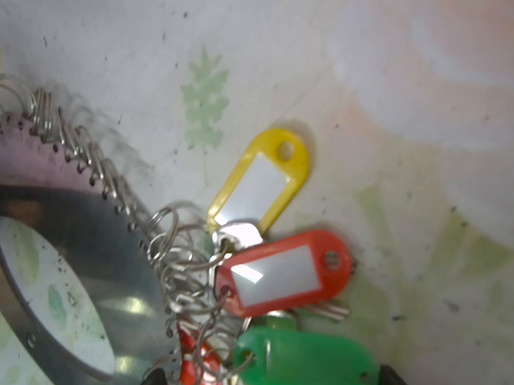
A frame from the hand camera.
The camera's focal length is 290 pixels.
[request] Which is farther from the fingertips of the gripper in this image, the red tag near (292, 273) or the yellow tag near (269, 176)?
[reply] the yellow tag
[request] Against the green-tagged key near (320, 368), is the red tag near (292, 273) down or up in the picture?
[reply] up
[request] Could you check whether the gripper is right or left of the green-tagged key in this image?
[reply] left
